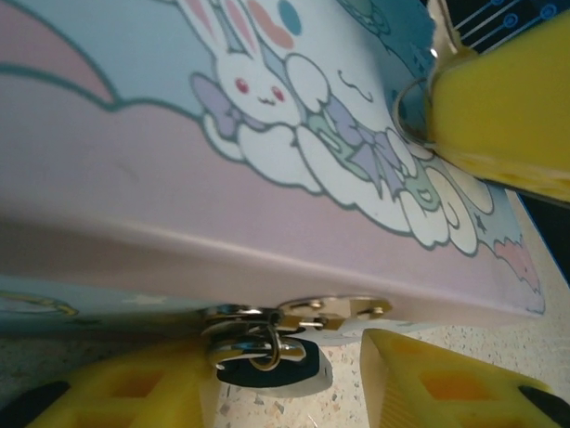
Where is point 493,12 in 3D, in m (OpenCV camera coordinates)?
(0.302, -0.292, 0.516)

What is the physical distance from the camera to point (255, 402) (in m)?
0.112

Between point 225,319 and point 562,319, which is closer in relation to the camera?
point 225,319

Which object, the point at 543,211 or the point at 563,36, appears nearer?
the point at 563,36

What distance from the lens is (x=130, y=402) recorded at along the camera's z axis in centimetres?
5.8

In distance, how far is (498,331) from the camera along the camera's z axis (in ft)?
0.883

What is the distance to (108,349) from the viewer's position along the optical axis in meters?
0.090

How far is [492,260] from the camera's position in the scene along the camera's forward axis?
0.081 meters

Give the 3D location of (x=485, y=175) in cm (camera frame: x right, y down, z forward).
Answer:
(4.8, -0.9, 8.6)

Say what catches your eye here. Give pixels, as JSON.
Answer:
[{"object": "brass hasp", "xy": [332, 312]}, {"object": "pale blue tin", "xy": [174, 177]}]

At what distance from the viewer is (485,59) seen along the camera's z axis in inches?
2.63

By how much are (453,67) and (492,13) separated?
1.913 ft

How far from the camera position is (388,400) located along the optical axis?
69 mm

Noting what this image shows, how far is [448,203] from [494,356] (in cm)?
22.8

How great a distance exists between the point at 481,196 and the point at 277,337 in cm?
6.2

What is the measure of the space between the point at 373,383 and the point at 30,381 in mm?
75

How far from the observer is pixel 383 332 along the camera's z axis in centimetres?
8.5

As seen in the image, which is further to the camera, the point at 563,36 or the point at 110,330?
the point at 110,330
